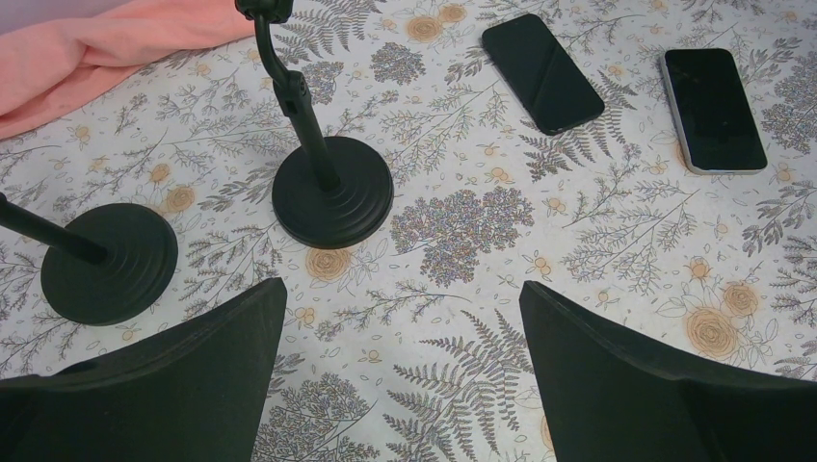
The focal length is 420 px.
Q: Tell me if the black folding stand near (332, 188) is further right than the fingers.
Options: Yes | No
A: No
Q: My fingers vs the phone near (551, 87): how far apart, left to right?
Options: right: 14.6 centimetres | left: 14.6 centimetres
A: right: 14.6 centimetres
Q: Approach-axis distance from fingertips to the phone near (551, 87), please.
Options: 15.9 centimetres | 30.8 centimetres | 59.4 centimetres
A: 30.8 centimetres
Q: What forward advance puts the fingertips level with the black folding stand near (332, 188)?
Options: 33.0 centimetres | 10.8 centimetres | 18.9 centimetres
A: 18.9 centimetres
